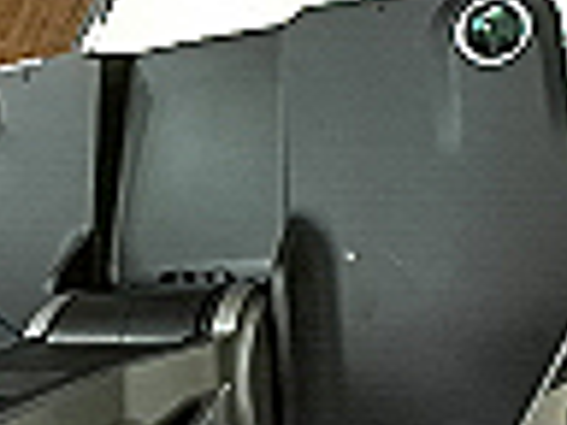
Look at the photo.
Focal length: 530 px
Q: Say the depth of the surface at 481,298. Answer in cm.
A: 38.8
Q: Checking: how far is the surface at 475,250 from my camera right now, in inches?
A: 15.5
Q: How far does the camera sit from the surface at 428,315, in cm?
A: 39.6
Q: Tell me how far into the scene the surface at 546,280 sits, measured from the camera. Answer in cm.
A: 37.7
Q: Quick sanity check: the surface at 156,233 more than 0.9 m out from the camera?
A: no
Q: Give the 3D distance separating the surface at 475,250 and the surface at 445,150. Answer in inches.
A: 3.2
